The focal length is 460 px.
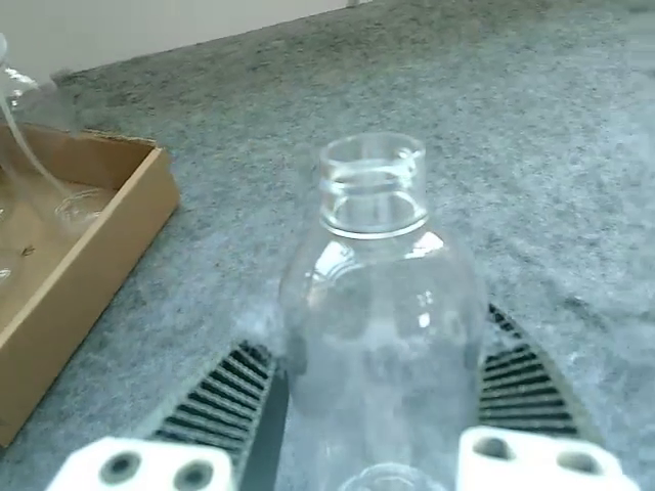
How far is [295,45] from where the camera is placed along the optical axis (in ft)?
1.349

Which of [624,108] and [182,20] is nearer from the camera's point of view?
[624,108]

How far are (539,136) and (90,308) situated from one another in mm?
289

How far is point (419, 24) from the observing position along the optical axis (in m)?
0.420

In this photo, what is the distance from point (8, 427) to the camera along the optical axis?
0.630 ft

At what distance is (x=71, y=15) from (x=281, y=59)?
0.551 feet

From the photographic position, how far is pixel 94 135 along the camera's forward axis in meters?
0.281

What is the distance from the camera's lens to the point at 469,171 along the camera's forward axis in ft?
0.959

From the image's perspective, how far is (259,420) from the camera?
0.094 meters

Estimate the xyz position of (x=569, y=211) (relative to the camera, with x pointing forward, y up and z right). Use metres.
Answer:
(0.265, 0.019, 0.139)

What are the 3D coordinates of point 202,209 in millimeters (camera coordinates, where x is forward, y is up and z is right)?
(286, 22, -77)

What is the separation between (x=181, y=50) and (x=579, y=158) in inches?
13.31

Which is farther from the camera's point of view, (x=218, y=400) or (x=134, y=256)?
(x=134, y=256)

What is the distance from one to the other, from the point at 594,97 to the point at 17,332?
377mm

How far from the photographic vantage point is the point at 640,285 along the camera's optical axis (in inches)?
9.07

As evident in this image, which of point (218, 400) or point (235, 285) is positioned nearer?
point (218, 400)

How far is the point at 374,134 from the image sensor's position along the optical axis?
0.322 meters
